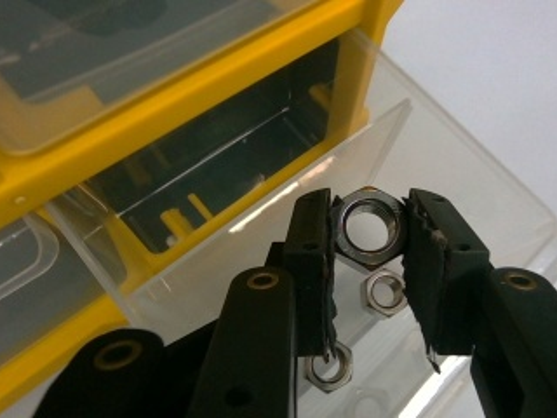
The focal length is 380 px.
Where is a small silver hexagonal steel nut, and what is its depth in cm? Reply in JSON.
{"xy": [328, 384], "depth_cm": 15.0}
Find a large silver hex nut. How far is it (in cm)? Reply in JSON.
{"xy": [368, 201], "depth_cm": 9.8}
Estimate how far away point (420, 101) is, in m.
0.140
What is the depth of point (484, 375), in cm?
7.1
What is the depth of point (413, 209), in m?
0.094
